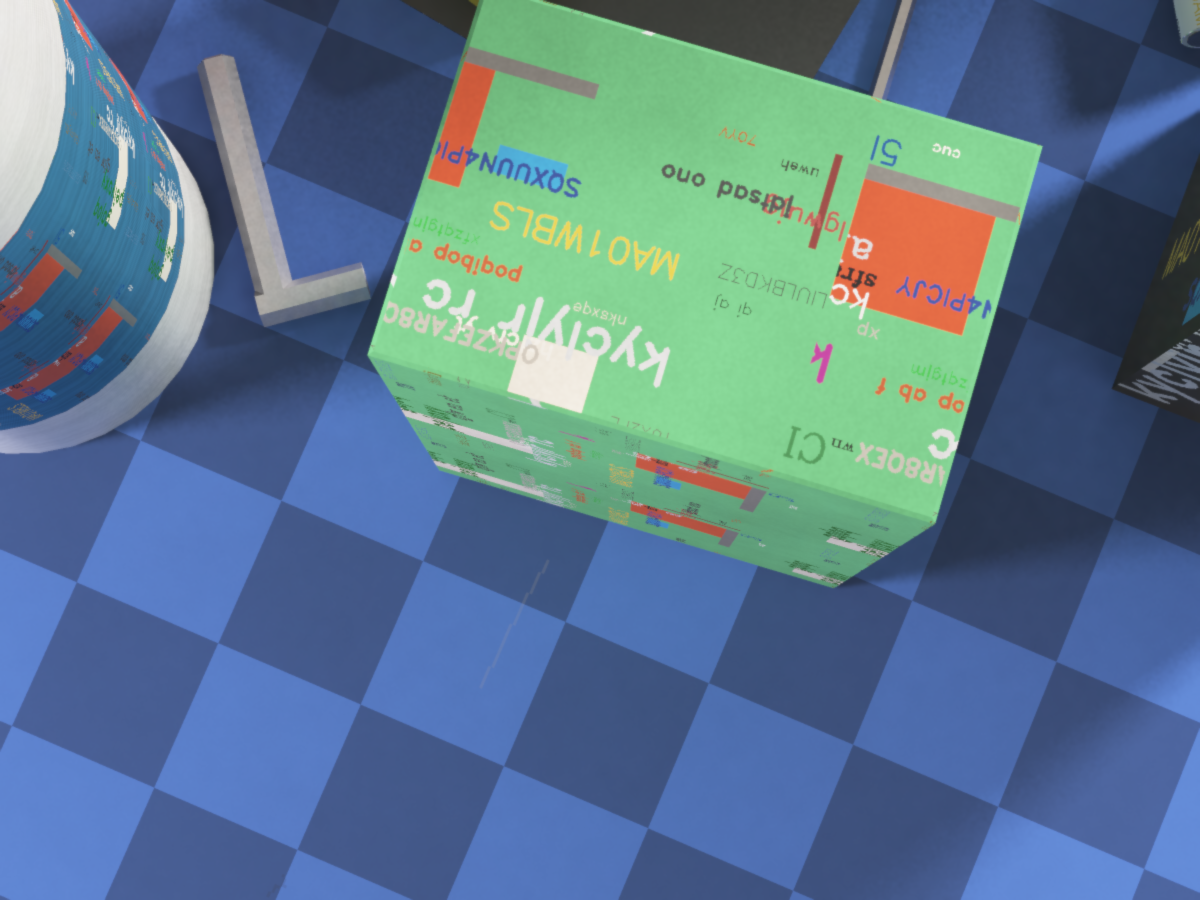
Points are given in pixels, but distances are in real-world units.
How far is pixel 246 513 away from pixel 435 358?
7.05 inches

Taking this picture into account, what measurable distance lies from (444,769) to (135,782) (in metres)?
0.070

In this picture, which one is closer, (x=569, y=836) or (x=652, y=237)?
(x=652, y=237)

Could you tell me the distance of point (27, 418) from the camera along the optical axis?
50.6cm

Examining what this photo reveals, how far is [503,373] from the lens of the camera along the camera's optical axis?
15.06 inches

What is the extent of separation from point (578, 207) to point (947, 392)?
0.216 feet

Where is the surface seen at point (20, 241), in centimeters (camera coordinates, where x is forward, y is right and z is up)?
(40.5, -9.8, 3.5)

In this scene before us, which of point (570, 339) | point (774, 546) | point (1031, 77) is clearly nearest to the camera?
point (570, 339)

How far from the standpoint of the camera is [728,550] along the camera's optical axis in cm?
53.3

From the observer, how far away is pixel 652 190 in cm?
38.6

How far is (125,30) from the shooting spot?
56.4cm

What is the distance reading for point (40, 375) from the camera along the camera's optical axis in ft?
1.560

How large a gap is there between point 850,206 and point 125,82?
0.566ft

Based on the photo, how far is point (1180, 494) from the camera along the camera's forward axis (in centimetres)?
55.1

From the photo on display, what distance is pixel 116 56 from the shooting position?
0.563 m

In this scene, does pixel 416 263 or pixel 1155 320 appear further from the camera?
pixel 1155 320

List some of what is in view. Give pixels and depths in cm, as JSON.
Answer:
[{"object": "box", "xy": [697, 291], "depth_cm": 38.4}]

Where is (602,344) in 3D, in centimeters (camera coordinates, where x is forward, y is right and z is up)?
(38.3, 0.0, 1.7)
